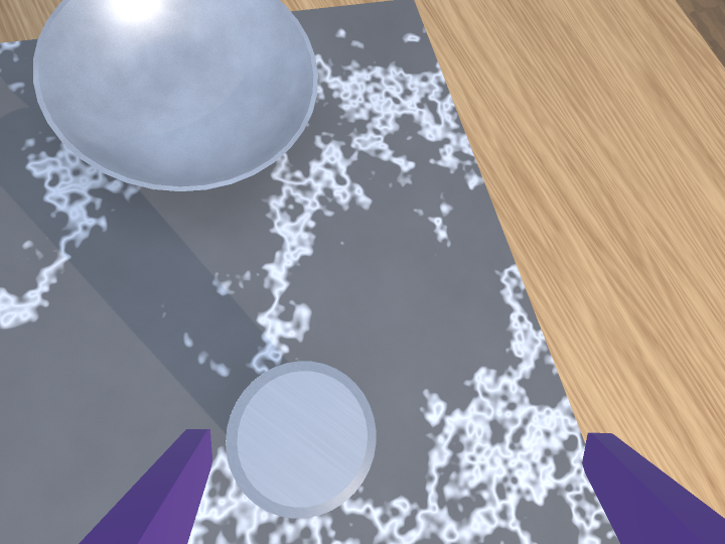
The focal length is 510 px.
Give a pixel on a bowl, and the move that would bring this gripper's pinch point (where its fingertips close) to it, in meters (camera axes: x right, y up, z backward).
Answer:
(175, 87), offset (-0.135, 0.160, -0.252)

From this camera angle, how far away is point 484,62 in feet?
1.337

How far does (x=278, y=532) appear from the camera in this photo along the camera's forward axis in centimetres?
28.5

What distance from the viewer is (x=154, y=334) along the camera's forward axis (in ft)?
0.995

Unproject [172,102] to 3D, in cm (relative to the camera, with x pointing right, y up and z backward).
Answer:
(-12.9, 11.5, -34.4)

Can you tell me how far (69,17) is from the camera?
1.024 feet

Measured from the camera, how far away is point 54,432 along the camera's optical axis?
280 mm

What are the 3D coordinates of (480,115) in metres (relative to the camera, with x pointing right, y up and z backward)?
(0.092, 0.121, -0.392)

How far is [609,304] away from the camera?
365 millimetres

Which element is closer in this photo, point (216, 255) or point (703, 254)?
point (216, 255)

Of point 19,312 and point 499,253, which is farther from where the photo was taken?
point 499,253

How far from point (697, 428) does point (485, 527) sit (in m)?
0.170

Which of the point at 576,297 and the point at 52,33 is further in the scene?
the point at 576,297

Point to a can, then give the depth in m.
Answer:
[300,439], 0.175 m

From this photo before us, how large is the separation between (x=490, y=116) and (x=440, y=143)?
2.01 inches

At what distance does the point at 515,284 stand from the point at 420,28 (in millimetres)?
218

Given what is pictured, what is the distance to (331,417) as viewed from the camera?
17.9 centimetres

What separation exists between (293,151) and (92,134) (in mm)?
125

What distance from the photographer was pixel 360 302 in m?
0.332
